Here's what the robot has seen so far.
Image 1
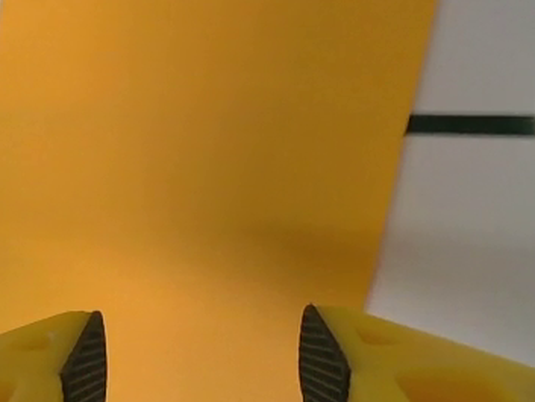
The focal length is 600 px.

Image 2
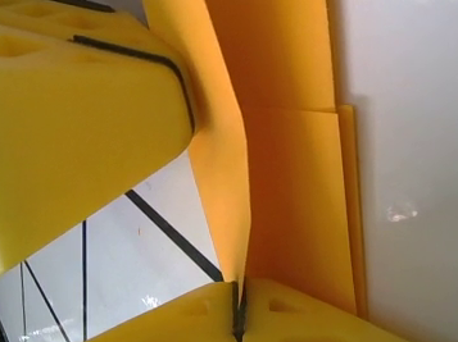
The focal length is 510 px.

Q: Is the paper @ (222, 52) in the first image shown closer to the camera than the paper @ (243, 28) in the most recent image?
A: No
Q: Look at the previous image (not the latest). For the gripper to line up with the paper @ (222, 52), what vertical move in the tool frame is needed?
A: Up 1.2 in
